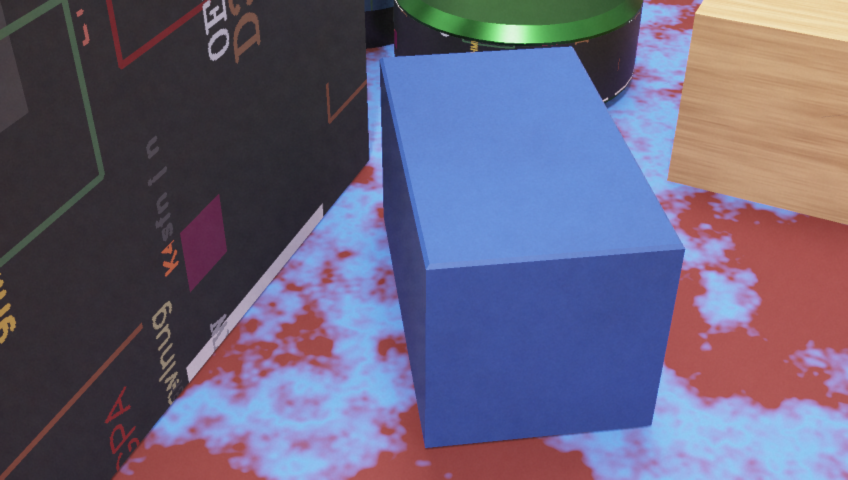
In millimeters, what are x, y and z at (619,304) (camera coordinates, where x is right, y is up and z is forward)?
(40, -13, 211)

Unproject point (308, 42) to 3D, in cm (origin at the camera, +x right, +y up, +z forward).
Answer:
(-2.9, 5.0, 26.4)

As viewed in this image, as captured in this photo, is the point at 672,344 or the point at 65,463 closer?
the point at 65,463

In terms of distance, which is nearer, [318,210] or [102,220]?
[102,220]

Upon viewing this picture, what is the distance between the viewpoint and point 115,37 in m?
0.189

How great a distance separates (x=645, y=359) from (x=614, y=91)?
0.484 feet

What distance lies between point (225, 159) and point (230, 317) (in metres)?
0.043

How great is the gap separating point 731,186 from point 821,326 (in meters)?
0.059

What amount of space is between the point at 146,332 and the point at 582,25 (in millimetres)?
174

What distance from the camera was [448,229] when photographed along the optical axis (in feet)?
0.681

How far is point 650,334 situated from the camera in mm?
217

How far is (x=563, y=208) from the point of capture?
21.4 centimetres

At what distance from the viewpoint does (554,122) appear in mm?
242

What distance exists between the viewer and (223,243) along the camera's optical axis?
245 millimetres

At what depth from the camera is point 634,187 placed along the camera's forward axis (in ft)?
0.722

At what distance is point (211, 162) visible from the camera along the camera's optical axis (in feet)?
0.759

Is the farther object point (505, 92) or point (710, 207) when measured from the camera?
point (710, 207)
